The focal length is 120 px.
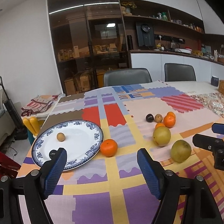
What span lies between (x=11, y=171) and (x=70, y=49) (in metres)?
1.37

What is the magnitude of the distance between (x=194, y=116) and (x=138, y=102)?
0.26 metres

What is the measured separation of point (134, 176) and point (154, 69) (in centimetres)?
130.8

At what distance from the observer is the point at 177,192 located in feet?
0.17

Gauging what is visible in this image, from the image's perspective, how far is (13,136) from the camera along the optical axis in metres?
1.52

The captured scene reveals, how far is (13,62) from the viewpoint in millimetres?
1186

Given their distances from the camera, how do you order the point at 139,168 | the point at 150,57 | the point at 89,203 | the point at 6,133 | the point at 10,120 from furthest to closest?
the point at 10,120, the point at 6,133, the point at 150,57, the point at 139,168, the point at 89,203

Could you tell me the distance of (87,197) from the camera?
6.65 inches

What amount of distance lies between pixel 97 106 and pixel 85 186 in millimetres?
371

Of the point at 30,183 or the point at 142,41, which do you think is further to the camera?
the point at 142,41

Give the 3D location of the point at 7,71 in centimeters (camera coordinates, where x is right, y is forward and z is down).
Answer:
(-163.4, 121.1, -69.7)

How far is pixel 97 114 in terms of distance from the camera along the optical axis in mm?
449

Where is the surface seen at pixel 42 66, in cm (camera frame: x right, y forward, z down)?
(-97.0, 135.9, -68.1)

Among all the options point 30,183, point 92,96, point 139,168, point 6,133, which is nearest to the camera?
point 30,183

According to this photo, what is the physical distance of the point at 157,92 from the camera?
0.61 m

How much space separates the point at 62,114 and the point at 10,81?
5.607 feet

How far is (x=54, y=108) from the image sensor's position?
0.56m

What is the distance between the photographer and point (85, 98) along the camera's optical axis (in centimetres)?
63.0

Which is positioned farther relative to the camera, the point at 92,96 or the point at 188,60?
the point at 188,60

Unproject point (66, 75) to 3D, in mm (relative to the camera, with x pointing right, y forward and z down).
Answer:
(-557, 1307, -459)

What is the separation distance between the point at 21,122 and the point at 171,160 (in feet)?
6.77

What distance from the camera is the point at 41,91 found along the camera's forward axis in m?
1.51

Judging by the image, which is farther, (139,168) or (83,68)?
(83,68)
